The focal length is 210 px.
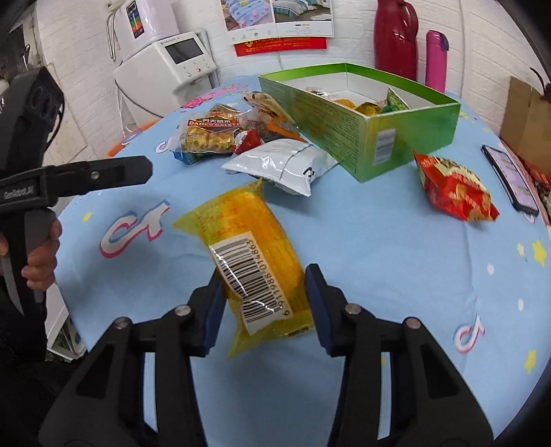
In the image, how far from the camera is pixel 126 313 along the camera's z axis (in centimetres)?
14.1

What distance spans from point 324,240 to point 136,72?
2.984 ft

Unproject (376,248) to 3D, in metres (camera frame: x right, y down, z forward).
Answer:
(0.079, 0.022, 0.138)

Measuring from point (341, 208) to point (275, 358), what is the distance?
0.12 m

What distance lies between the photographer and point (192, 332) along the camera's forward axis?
0.224ft

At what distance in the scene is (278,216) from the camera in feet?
0.58

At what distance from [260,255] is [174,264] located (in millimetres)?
94

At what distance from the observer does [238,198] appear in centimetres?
13.0

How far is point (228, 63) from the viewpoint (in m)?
0.65

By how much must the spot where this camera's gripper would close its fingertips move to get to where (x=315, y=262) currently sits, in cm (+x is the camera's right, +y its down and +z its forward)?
(3.3, -0.6, 1.3)

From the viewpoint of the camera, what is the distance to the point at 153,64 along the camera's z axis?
0.52 m

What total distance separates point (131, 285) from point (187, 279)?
0.06m

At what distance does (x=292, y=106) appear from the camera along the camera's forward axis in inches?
9.45

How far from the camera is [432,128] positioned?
0.16m

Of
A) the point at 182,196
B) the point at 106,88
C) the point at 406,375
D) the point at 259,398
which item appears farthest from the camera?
the point at 106,88

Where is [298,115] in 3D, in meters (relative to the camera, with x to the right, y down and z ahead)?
(0.040, -0.128, 0.241)

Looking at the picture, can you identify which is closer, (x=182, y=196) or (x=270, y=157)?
(x=270, y=157)

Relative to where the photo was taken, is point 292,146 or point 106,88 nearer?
point 292,146

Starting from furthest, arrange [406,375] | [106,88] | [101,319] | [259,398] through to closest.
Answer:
[106,88] → [101,319] → [259,398] → [406,375]

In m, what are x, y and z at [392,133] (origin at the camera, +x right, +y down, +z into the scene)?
(0.109, -0.074, 0.151)

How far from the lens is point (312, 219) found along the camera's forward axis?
167mm

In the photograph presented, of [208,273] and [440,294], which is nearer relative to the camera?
[440,294]

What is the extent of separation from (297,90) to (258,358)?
0.25 metres

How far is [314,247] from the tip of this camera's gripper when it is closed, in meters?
0.04

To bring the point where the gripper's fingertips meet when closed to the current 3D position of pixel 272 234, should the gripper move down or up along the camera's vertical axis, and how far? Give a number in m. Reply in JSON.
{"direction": "up", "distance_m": 0.027}

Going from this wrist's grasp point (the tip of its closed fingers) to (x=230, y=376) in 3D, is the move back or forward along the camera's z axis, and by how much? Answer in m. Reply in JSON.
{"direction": "back", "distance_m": 0.027}

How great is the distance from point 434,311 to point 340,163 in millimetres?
161
